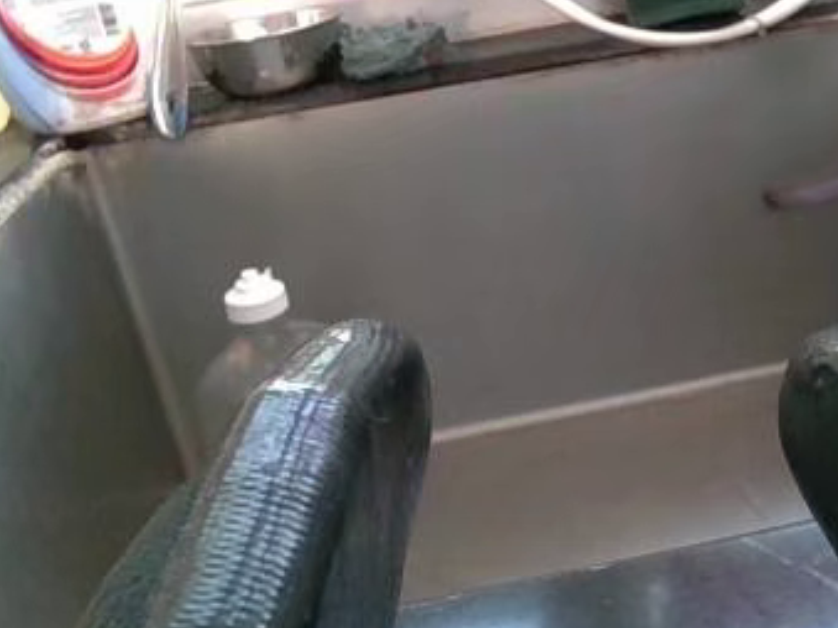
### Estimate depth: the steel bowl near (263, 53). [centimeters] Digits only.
51.7

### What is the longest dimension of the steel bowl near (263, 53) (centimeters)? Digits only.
7.1

